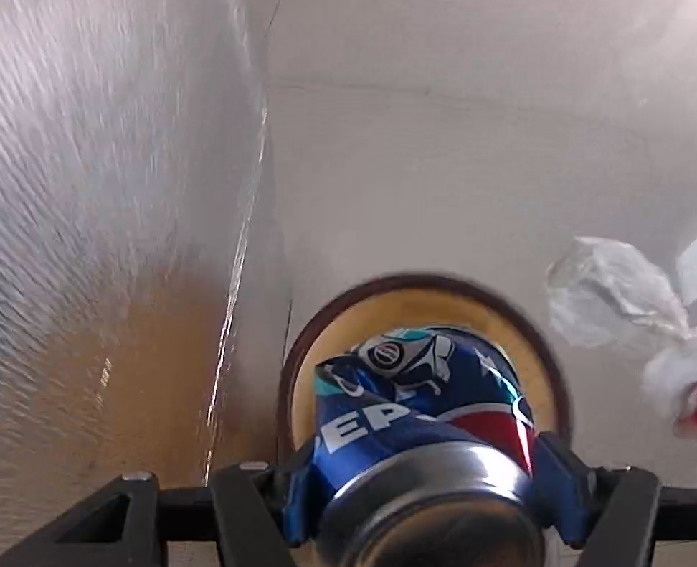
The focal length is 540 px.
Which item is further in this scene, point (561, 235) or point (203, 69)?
point (561, 235)

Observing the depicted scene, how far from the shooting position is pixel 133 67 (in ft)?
0.651

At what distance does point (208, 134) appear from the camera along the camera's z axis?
0.300 meters

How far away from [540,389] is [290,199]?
0.511 meters

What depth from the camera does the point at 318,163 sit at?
863 mm

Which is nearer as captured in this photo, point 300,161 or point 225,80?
point 225,80

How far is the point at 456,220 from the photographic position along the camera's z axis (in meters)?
0.829

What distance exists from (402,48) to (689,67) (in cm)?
80.7

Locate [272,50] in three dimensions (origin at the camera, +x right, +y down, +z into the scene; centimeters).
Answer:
(-16.6, -46.5, 99.8)

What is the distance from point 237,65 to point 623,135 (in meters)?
0.906

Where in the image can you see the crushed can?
(429, 426)

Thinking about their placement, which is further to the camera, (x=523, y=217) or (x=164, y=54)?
(x=523, y=217)

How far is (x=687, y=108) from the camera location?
3.428 feet

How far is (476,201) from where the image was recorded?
2.788ft

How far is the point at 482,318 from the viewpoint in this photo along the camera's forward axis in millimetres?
479

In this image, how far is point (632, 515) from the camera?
0.242ft

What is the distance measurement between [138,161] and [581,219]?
80.0 centimetres

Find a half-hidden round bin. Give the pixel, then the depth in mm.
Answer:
(537,348), 452 mm

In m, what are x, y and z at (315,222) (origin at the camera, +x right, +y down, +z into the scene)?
(-0.051, -0.093, 0.812)
